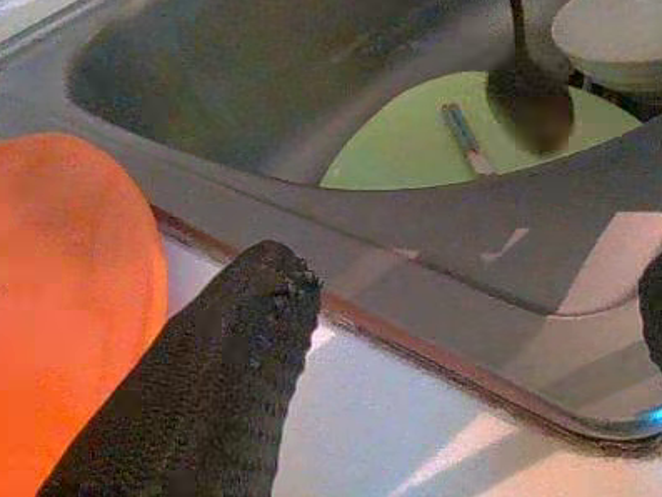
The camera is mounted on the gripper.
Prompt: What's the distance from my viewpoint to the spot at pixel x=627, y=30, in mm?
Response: about 470 mm

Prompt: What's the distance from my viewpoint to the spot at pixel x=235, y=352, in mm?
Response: about 77 mm

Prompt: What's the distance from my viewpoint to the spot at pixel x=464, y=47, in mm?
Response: about 583 mm

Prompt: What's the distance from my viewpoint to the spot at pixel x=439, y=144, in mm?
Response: about 486 mm

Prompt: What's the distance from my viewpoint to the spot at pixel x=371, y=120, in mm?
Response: about 537 mm

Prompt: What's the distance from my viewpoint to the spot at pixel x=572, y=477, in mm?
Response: about 123 mm

